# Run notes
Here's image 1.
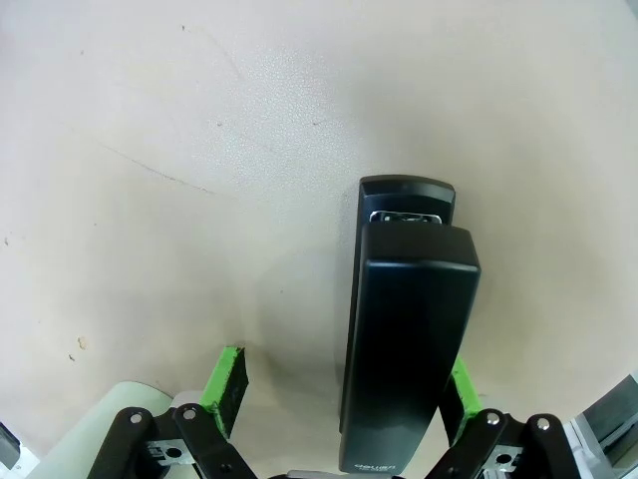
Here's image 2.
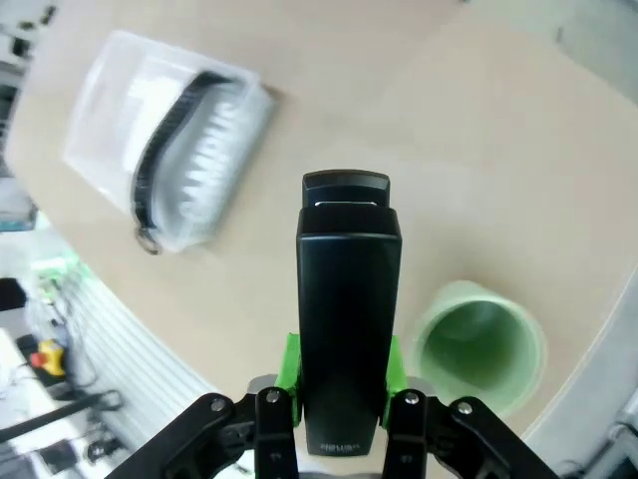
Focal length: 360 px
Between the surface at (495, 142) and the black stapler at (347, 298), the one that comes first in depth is the black stapler at (347, 298).
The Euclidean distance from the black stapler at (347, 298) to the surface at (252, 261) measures 35.6 centimeters.
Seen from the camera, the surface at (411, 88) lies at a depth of 34.7 centimeters.
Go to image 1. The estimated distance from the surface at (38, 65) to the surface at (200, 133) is 10.2 centimeters.
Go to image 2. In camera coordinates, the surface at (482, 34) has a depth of 30.7 centimeters.
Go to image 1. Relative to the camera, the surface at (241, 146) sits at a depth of 11.8 centimeters.
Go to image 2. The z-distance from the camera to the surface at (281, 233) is 42.3 centimeters.
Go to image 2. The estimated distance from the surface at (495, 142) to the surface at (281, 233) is 25.6 centimeters.
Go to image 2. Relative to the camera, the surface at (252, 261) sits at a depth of 44.6 centimeters.
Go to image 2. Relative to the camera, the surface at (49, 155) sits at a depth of 67.3 centimeters.
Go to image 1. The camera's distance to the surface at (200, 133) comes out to 11.9 centimeters.
